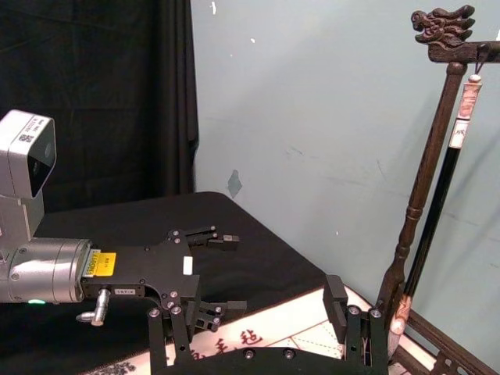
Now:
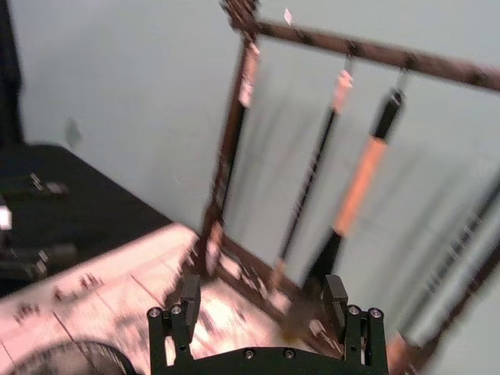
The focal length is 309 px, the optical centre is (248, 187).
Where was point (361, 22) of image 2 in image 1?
out of view
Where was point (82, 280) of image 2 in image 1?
[243, 335]
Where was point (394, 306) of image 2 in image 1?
out of view
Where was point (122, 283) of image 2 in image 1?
[281, 344]
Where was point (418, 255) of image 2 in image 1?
out of view
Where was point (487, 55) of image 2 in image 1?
out of view
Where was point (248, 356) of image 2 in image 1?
on the gripper
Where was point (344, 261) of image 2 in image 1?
out of view
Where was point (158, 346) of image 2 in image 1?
on the gripper
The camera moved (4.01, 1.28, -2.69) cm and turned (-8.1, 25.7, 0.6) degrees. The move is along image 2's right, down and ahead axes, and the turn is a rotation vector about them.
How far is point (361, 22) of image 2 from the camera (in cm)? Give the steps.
Match in image 1: out of view, so can't triangulate
Depth by eye ≈ 34.3 cm
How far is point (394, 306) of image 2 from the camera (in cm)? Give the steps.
Match in image 1: out of view, so can't triangulate
Depth by eye ≈ 36.7 cm
